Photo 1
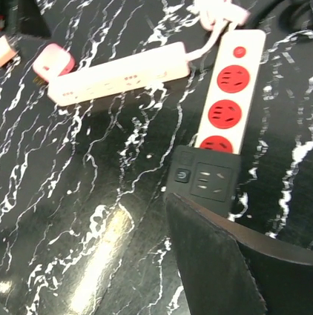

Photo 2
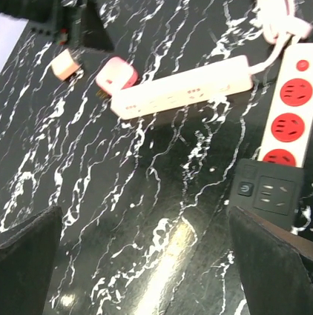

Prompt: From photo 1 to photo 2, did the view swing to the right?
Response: no

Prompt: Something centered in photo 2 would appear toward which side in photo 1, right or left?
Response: left

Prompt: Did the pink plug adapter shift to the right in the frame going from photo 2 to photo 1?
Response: no

